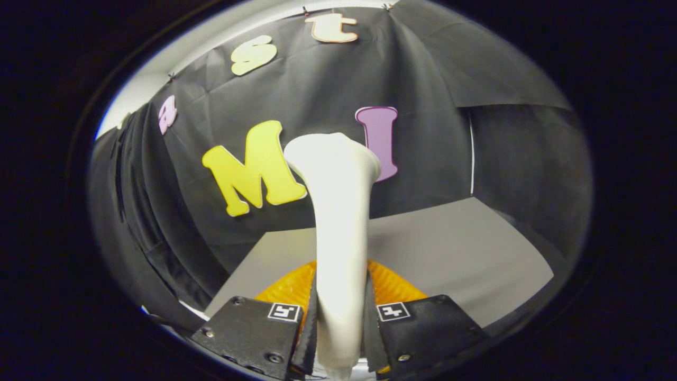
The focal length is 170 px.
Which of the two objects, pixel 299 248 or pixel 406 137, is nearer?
pixel 299 248

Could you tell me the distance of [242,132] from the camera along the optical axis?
0.475 m

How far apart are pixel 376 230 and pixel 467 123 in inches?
19.88

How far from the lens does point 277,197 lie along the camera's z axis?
0.566 metres

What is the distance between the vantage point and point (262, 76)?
403mm

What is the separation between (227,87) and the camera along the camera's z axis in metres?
0.401

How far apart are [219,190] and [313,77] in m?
0.588

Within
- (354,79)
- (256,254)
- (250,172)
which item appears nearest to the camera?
(256,254)

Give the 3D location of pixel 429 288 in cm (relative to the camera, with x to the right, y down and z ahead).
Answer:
(10.1, 12.9, 15.0)

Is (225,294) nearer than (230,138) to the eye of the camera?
Yes

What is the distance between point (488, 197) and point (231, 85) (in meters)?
1.047

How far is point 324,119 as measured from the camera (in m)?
0.478

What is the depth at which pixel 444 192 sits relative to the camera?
21.90 inches

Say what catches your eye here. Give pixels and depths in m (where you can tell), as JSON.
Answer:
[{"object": "grey tabletop", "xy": [465, 248], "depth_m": 0.188}, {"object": "white garment steamer", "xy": [338, 221]}, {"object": "black cloth wall", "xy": [423, 79], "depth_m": 0.387}, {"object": "dark garment", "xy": [132, 211]}]

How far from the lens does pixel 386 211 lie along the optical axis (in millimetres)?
612

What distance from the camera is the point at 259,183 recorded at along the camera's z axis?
54.4cm

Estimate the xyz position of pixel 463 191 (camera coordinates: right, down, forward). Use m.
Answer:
(0.458, -0.005, 0.531)

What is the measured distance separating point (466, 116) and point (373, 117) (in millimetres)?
329
